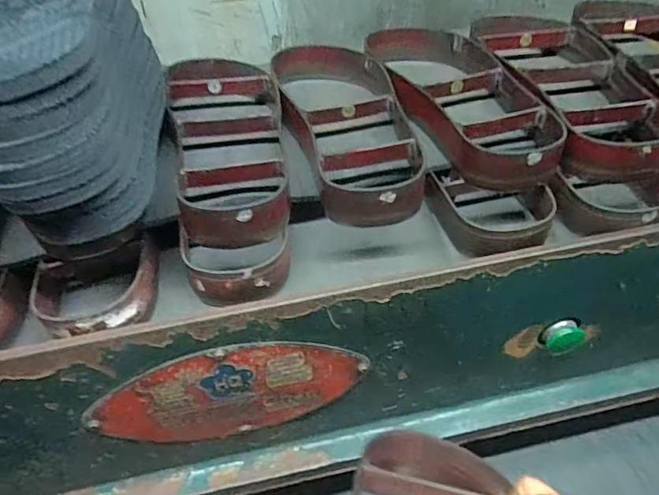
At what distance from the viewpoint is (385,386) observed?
0.482 meters

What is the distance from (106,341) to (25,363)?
6.1 cm

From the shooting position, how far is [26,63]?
0.263 meters

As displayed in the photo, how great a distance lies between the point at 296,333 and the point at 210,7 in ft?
3.959

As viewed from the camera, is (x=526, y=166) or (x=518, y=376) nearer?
(x=526, y=166)

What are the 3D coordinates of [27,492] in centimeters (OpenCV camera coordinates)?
(-28.1, 22.8, 47.1)

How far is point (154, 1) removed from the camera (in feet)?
4.342

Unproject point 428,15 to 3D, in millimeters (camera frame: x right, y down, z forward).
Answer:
(284, -667, 1454)

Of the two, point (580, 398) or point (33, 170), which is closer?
point (33, 170)

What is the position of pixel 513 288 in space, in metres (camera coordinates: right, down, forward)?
(0.156, 0.035, 0.428)

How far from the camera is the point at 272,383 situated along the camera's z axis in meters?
0.440

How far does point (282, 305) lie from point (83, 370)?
15.8 cm

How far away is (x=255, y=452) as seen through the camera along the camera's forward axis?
50.7 centimetres

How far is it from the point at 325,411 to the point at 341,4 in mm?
1249

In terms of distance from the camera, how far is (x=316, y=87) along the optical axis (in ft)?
1.897

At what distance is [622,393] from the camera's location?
21.55 inches

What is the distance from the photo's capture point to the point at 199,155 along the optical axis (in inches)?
18.60

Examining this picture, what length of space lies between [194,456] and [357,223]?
0.937 feet

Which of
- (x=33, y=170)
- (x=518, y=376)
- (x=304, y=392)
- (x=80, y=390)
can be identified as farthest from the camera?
(x=518, y=376)

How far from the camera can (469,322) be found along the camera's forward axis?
440 mm

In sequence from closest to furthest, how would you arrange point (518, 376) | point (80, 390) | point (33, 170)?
point (33, 170) < point (80, 390) < point (518, 376)

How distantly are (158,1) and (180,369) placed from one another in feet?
4.027

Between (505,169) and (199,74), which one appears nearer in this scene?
(505,169)
